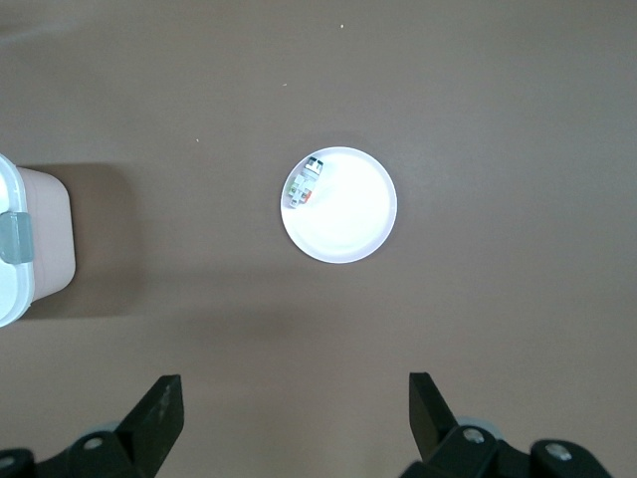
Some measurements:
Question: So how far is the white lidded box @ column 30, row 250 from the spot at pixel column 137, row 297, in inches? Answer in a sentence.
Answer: Measured point to point, the white lidded box @ column 30, row 250 and the spot at pixel column 137, row 297 are 7.3 in apart.

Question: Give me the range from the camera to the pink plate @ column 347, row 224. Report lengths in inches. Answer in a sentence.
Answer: Measured from the camera, the pink plate @ column 347, row 224 is 24.8 in away.

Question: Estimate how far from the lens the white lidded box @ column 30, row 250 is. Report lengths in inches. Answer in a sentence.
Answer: Looking through the camera, the white lidded box @ column 30, row 250 is about 19.5 in away.

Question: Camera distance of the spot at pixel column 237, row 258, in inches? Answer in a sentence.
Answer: The distance from the camera to the spot at pixel column 237, row 258 is 25.2 in.

